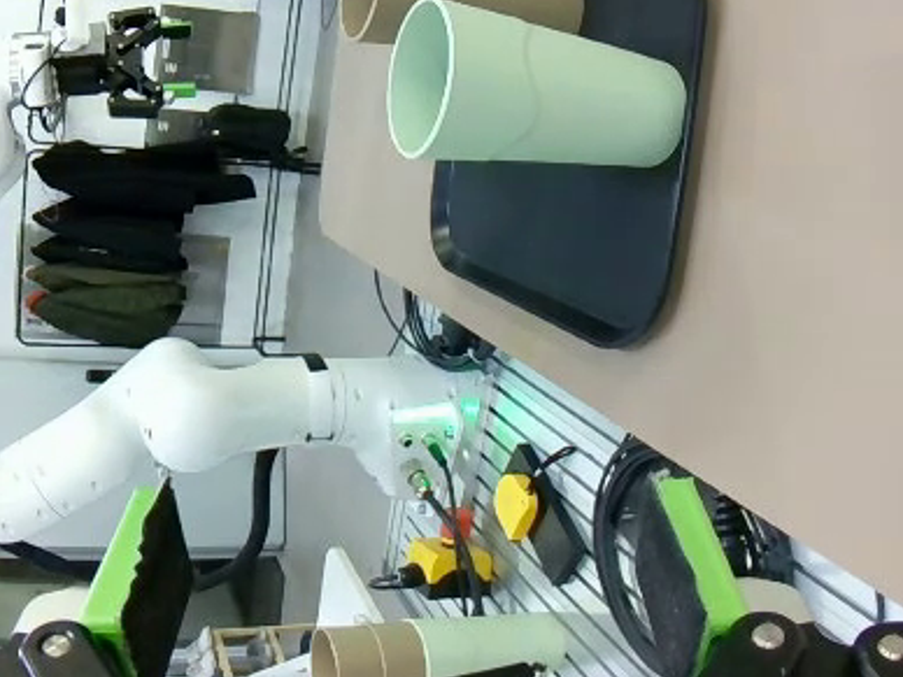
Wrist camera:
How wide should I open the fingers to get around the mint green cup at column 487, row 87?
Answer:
Roughly 73 mm
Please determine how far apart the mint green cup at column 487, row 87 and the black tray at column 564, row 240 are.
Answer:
Roughly 211 mm
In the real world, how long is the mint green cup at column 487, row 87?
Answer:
Roughly 173 mm
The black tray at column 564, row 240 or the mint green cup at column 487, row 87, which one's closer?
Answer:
The mint green cup
